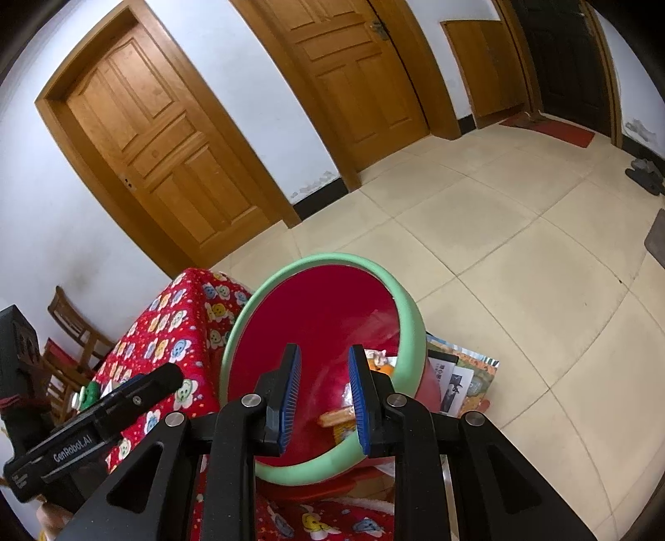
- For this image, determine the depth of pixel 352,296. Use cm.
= 33
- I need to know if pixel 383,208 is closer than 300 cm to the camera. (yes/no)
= yes
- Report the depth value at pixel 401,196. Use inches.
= 51
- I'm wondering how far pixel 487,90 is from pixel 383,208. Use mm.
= 1404
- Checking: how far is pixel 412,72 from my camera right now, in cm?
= 128
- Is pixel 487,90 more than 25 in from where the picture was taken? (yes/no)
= yes
